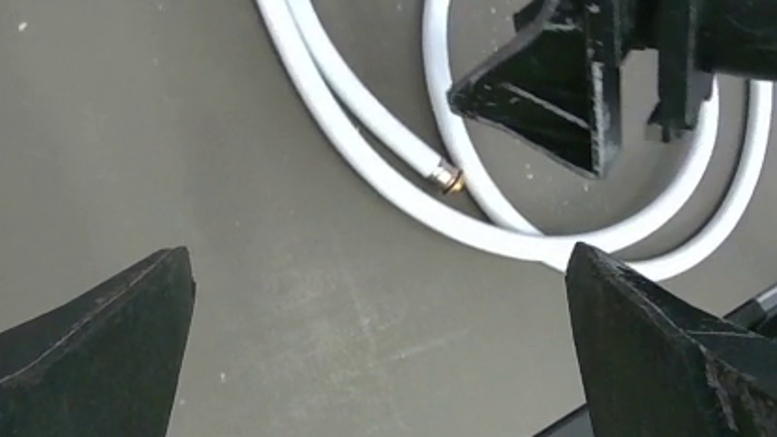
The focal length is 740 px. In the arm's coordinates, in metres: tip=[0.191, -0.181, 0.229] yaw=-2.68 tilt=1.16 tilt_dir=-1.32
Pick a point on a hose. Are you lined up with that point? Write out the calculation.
Hose: pixel (338, 100)
Spot straight below the gripper: (185, 313)
Error right in the image ≈ 0.074 m
Error up in the image ≈ 0.114 m
Image right, in the arm's axes = (cos(yaw), sin(yaw)) = (cos(-2.68), sin(-2.68)) = (-0.895, -0.445)
Image up, in the arm's axes = (-sin(yaw), cos(yaw)) = (0.445, -0.895)
Move = error right × image right + error up × image up = 0.074 × (-0.895, -0.445) + 0.114 × (0.445, -0.895) = (-0.015, -0.135) m
Goal = tip + move = (0.191, -0.181) + (-0.015, -0.135) = (0.176, -0.316) m
Length of the move = √((-0.015)² + (-0.135)²) = 0.136 m
Lined up (within 0.02 m)? 0.136 ≥ 0.02, so no
